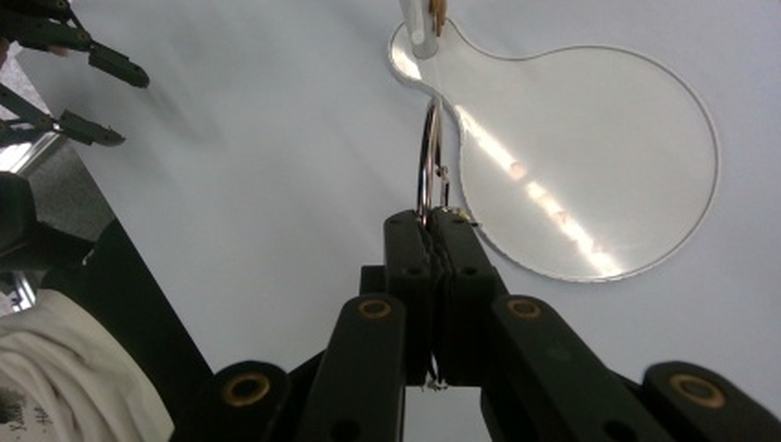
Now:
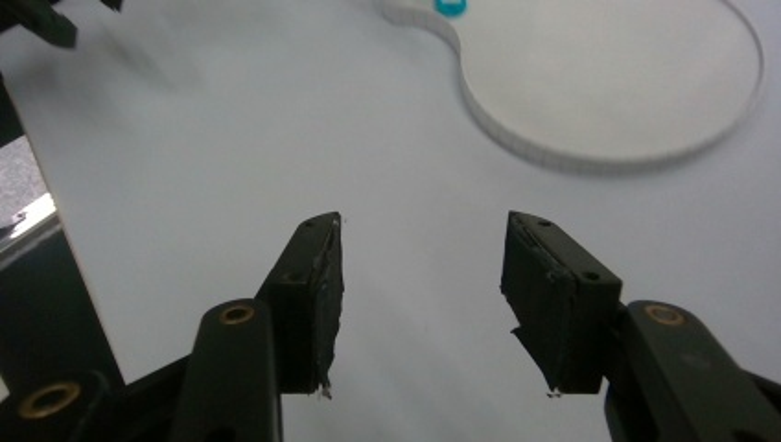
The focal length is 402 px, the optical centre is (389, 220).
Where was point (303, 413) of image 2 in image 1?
hidden
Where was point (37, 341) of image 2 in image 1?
[141, 325]
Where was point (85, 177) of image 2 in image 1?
[150, 228]
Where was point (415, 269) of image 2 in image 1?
hidden
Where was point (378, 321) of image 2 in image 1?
hidden
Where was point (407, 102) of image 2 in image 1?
[411, 185]
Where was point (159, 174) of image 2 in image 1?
[210, 232]
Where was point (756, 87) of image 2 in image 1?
[702, 215]
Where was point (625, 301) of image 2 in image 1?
hidden
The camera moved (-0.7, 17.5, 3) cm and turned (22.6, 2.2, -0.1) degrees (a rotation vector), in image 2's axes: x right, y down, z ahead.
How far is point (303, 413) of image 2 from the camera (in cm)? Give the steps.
Same point in image 1: hidden, so can't triangulate
Estimated depth: about 19.2 cm
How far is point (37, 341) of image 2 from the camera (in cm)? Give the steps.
Same point in image 1: (141, 325)
Lens distortion: small
With the camera's turn undone = (141, 325) rotated by (-22.6, -2.2, 0.1) degrees = (61, 532)
Parallax in y = 532 - 341 = 191 px
Pixels from centre = 532 - 220 = 312 px
Depth = (focal length * move down - pixels from centre * move ahead) / parallax = (402 * 17.5 - 312 * 3) / 191 = (7035 - 936) / 191 = 6099 / 191 = 31.9 cm
